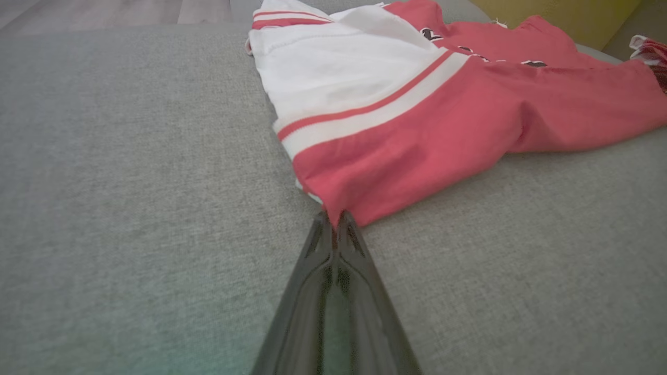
Q1. From the camera, how far is point x=457, y=224?
Options: 47.2 inches | 21.5 inches | 4.4 inches | 9.8 inches
A1. 4.4 inches

Q2. Looking at this photo, is point x=59, y=138 or point x=416, y=16 farther from where the picture was taken?
Options: point x=416, y=16 | point x=59, y=138
A2. point x=416, y=16

Q3. Estimate depth: point x=214, y=347.
Options: 1.4 inches | 3.0 inches | 6.3 inches
A3. 3.0 inches

Q4. How far does the camera sit from point x=591, y=82?
Options: 8.4 inches | 15.5 inches
A4. 8.4 inches

Q5. Can you measure point x=591, y=82 to point x=59, y=138?
Options: 8.3 inches | 14.9 inches | 2.6 inches | 4.6 inches
A5. 14.9 inches

Q6. Calculate the distance from point x=457, y=224 to point x=422, y=223. Answer in inches.
A6. 0.6 inches

Q7. Please report the distance between the lens and point x=410, y=196.
Options: 4.4 inches | 9.4 inches
A7. 4.4 inches

Q8. How far back from the lens is point x=422, y=223?
Options: 4.4 inches | 1.1 inches | 2.2 inches
A8. 4.4 inches

